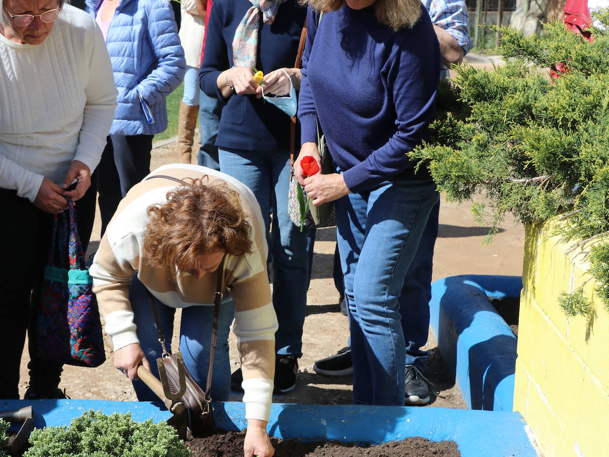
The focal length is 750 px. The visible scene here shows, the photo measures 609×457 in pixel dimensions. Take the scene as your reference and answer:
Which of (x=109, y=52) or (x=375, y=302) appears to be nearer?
(x=375, y=302)

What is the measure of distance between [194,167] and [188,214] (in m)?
0.56

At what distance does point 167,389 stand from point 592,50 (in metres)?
1.89

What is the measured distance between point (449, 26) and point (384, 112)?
3.38 ft

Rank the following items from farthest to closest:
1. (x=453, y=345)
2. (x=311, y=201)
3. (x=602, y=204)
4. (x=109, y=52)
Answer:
(x=109, y=52) → (x=453, y=345) → (x=311, y=201) → (x=602, y=204)

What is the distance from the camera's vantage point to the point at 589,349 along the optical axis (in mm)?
2051

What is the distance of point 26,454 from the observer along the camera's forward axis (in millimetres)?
2068

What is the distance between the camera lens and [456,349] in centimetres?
375

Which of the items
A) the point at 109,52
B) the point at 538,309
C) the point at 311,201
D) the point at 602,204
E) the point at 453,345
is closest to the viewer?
the point at 602,204

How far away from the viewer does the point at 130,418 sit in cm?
219

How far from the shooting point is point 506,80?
2705 mm

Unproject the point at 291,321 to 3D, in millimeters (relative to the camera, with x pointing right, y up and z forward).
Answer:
(-61, -436, 3517)

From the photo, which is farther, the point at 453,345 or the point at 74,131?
the point at 453,345

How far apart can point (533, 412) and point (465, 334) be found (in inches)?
43.5

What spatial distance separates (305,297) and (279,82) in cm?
100

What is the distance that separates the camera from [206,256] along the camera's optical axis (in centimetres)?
220

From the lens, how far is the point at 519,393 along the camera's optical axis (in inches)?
107

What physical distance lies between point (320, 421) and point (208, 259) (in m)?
0.76

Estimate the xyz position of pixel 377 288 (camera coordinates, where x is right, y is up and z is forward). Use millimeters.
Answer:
(271, -222, 2777)

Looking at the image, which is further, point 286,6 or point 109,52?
point 109,52

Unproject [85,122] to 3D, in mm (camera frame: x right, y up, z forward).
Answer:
(-904, 437, 3139)

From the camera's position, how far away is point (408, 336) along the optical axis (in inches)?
138

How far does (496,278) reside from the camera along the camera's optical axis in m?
4.46
